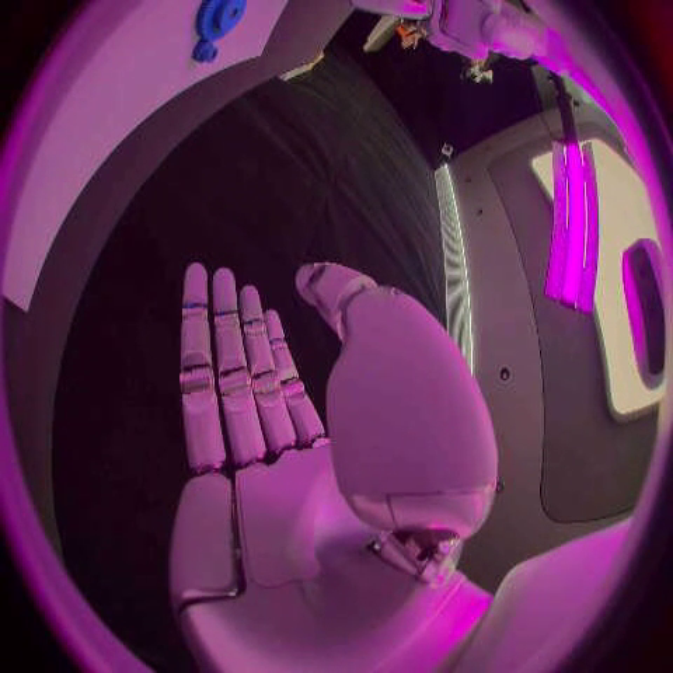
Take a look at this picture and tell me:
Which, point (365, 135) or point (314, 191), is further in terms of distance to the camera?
point (365, 135)

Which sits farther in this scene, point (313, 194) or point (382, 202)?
point (382, 202)

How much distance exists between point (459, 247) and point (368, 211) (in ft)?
4.179

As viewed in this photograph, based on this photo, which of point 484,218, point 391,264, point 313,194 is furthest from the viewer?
point 484,218

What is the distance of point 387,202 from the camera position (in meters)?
1.022

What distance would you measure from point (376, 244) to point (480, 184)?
178.4cm

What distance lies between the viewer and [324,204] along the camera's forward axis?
27.66 inches

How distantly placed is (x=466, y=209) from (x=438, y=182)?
1.621 feet

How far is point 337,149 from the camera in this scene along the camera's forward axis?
0.790 m

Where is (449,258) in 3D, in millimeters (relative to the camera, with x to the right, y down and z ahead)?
(1120, -589, 1550)

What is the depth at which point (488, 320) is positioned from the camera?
1284 millimetres

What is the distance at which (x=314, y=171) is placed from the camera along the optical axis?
2.239 ft

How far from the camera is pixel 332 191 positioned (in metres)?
0.740

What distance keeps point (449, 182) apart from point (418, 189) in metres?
0.867

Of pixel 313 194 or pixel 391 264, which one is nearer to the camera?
pixel 313 194

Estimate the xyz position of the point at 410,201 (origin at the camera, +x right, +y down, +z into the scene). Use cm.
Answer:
(59.7, -82.2, 123.9)

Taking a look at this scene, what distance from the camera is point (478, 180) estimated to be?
145.6 cm

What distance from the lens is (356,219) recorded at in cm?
82.2

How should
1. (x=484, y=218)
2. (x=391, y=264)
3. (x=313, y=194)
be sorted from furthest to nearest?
(x=484, y=218), (x=391, y=264), (x=313, y=194)

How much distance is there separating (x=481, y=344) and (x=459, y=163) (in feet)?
6.051

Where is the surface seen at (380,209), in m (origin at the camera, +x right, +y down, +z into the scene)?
(0.276, -0.571, 0.963)

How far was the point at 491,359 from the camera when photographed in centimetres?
121.4

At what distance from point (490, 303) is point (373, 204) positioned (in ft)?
4.087
